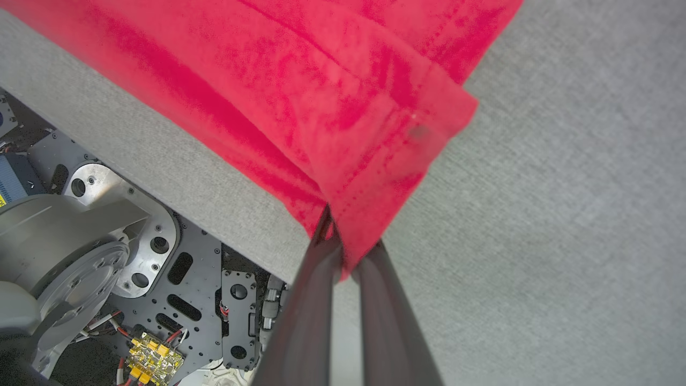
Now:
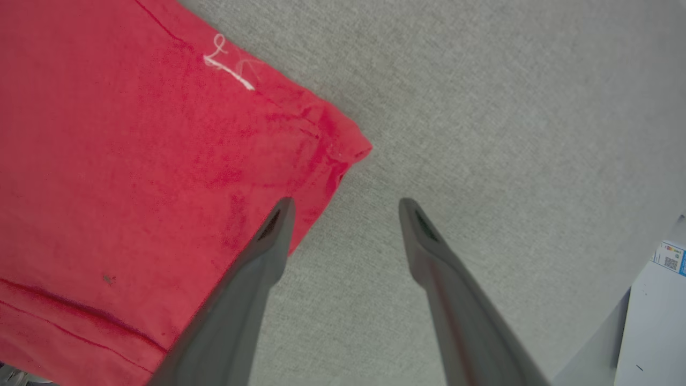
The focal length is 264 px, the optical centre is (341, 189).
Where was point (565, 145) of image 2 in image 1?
out of view
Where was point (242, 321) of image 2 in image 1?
on the gripper
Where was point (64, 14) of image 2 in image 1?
out of view
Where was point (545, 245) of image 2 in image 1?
out of view
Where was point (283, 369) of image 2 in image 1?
[507, 152]
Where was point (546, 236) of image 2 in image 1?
out of view
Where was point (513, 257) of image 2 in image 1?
out of view
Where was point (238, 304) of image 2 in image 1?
on the gripper
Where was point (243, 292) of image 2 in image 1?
on the gripper
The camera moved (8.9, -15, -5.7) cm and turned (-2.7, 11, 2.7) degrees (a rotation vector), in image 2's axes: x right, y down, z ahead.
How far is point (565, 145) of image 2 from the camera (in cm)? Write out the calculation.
Match in image 1: out of view, so can't triangulate
Estimated depth ≈ 16.9 cm
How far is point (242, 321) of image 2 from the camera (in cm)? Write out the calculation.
Match in image 1: it moves with the camera, so can't triangulate
Estimated depth ≈ 6.3 cm
